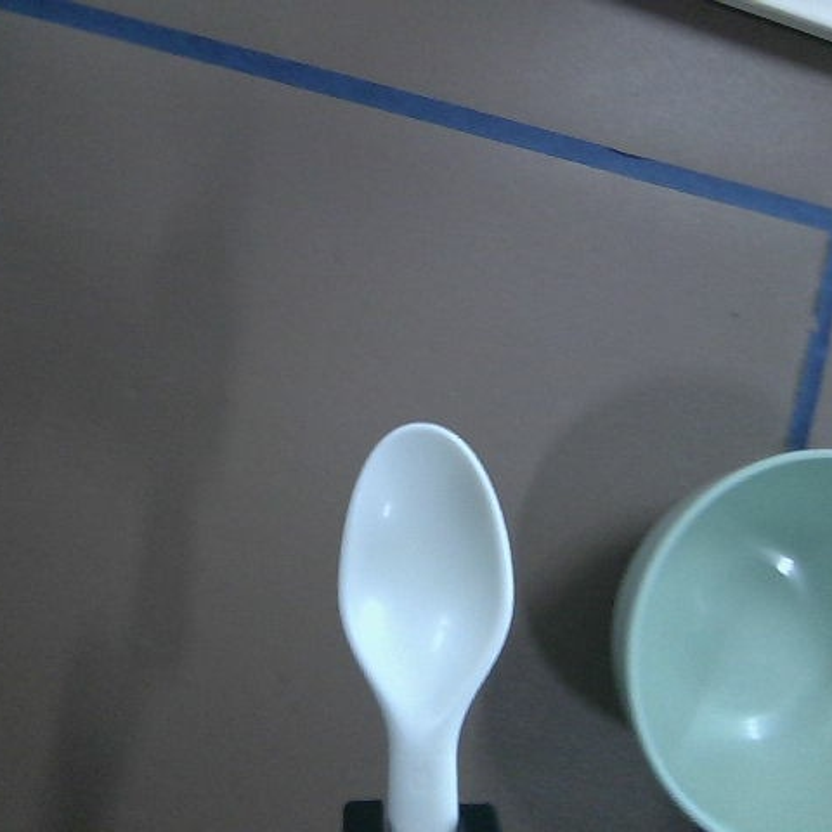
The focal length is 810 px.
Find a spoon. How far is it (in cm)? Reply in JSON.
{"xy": [427, 579], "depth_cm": 16.9}
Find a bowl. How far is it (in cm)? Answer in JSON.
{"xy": [767, 611], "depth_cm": 31.6}
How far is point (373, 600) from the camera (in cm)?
16.7
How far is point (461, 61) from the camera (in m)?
0.322
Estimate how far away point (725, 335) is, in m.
0.326
